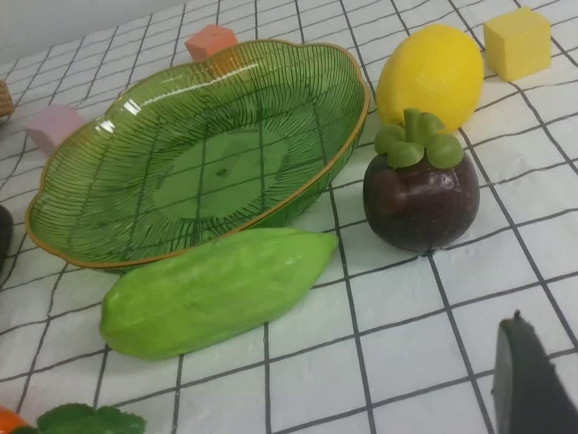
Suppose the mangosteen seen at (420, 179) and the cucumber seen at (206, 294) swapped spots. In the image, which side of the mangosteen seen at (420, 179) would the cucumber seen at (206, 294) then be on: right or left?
right
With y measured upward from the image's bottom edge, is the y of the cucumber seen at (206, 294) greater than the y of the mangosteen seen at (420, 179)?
no
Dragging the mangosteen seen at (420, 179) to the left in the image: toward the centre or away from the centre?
toward the centre
